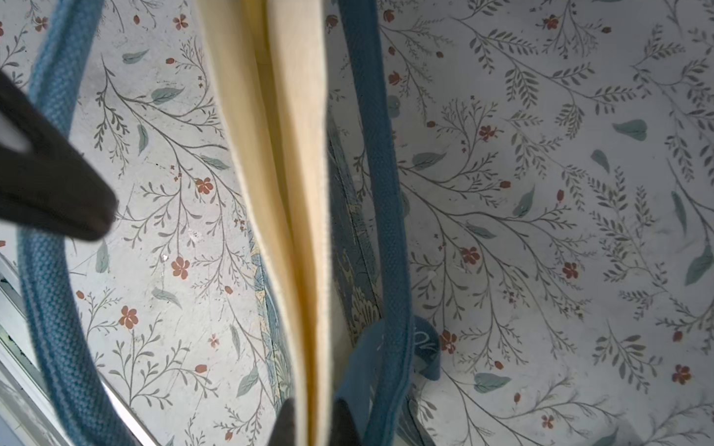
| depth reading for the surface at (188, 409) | 11 inches |
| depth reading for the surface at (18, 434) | 10 inches |
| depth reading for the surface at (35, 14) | 11 inches |
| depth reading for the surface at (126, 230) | 11 inches |
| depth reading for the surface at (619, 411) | 13 inches |
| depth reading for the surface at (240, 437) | 11 inches |
